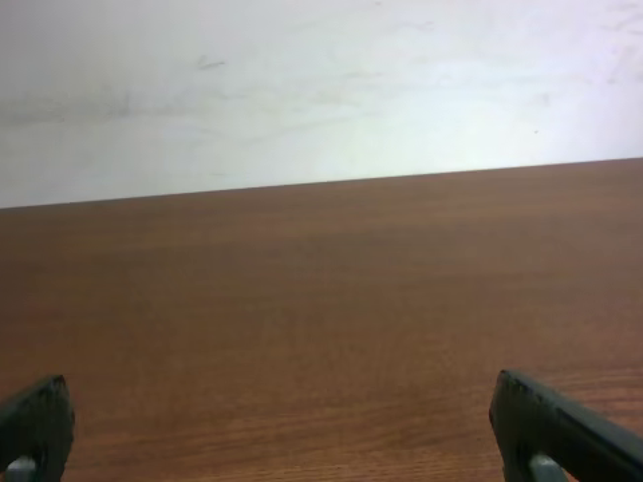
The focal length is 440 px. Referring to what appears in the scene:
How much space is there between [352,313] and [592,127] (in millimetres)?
508

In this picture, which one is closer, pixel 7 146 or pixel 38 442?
pixel 38 442

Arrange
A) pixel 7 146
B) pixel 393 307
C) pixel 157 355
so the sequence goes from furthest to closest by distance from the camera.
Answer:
1. pixel 7 146
2. pixel 393 307
3. pixel 157 355

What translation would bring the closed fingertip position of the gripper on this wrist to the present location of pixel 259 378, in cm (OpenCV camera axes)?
(-3.7, 6.7, 22.1)

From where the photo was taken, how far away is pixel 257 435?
0.274 m

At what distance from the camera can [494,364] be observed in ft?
1.078

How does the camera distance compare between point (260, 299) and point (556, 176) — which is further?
point (556, 176)

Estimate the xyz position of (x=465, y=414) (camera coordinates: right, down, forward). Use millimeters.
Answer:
(93, 113, 291)

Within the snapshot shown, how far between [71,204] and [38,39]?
8.33 inches

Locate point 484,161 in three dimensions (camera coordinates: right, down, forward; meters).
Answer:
(0.236, -0.116, 0.655)

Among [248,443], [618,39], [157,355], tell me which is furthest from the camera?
[618,39]

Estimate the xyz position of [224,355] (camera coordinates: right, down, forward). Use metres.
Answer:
(-0.077, 0.090, 0.336)

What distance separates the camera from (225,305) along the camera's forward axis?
0.389 meters

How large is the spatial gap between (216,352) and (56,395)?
0.854 ft

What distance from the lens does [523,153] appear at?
2.161 feet

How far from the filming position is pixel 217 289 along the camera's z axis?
0.409 m

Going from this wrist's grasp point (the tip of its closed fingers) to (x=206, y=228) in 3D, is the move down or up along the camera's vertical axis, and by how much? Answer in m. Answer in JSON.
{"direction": "up", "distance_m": 0.049}

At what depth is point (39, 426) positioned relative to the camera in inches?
3.08

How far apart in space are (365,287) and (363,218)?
138 millimetres

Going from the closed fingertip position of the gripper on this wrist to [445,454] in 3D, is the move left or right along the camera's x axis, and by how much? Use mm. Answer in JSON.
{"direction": "right", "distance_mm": 83}

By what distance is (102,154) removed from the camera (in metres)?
0.567

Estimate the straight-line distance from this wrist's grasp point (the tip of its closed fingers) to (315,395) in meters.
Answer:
0.222

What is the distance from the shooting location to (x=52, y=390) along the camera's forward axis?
83 mm

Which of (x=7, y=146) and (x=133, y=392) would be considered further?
(x=7, y=146)

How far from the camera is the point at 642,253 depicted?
0.457 meters

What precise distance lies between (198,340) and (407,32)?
0.448 meters

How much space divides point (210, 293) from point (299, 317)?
91 mm
